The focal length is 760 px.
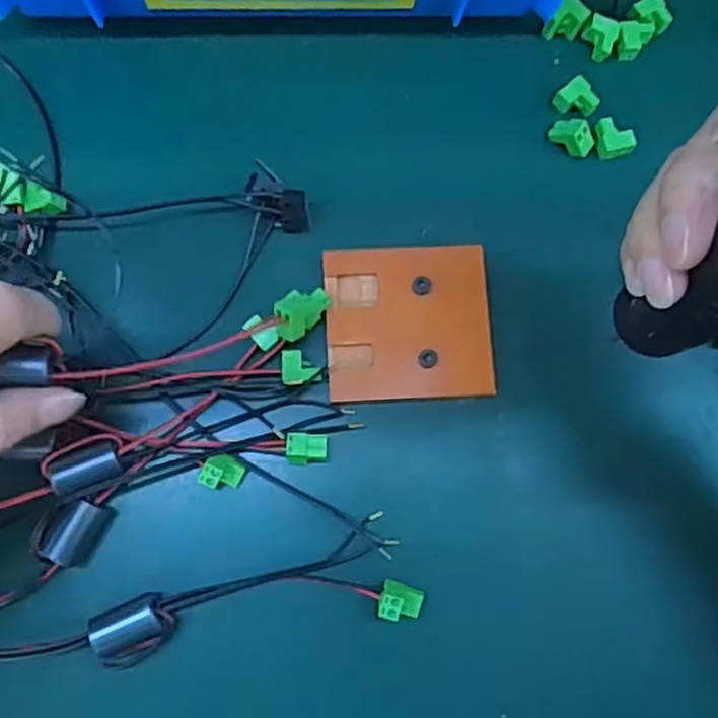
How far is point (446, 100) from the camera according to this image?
1.297ft

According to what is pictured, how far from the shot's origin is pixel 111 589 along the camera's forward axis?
1.136 feet

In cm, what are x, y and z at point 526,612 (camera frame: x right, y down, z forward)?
(8.6, 12.9, 39.1)

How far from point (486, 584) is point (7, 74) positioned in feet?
1.151

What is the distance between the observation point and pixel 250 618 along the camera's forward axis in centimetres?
42.8

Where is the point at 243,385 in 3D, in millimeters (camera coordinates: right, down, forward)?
(-54, 12, 356)

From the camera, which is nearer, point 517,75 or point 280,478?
point 280,478

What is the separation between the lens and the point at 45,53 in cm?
37.9

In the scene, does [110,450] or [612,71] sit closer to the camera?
[110,450]

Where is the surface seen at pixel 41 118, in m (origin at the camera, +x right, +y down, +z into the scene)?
(-0.155, -0.117, 0.372)

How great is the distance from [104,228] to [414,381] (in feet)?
0.546

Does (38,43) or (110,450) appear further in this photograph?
(38,43)

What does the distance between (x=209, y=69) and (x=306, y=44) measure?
0.051m

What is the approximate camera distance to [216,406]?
0.355m

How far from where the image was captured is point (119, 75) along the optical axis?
38.3 cm

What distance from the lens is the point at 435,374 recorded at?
356mm

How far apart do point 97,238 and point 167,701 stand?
25.5 cm

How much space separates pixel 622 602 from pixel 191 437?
224mm

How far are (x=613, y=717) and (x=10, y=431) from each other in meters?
0.307

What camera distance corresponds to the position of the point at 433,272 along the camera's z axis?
361 mm

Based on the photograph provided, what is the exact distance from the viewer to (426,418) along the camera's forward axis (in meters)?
0.364
